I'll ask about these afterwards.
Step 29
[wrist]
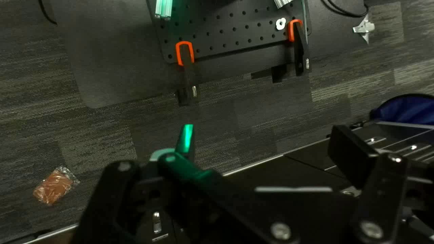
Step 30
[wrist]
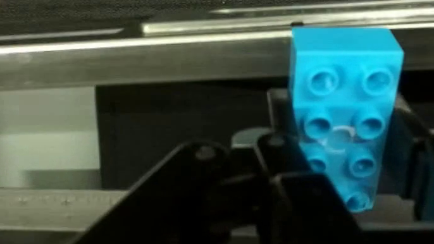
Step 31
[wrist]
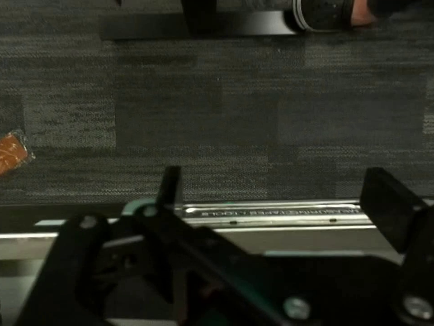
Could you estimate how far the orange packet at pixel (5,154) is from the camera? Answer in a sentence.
It's 3.9 feet away.
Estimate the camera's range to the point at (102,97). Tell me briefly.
3.9 feet or so.
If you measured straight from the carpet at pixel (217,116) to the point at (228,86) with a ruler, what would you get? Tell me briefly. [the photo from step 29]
approx 0.6 feet
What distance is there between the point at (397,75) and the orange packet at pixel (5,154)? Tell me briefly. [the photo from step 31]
4.7 feet
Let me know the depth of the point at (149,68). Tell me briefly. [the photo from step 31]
Somewhere near 3.8 feet.
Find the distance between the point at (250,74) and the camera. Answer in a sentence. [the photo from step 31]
It's roughly 3.8 feet from the lens.
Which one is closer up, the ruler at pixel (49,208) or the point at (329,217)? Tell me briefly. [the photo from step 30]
The point at (329,217), by the look of it.
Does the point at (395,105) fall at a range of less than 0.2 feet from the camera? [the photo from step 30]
Nope
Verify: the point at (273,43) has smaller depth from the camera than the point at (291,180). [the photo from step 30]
Nope
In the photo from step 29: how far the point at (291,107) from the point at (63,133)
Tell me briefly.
About 4.0 feet.
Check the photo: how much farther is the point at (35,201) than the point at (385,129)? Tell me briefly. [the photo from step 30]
Estimated 0.4 feet.
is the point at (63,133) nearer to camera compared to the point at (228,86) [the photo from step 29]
Yep
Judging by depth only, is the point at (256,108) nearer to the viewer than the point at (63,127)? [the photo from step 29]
Nope
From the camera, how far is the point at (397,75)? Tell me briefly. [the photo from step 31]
Maybe 3.8 feet.
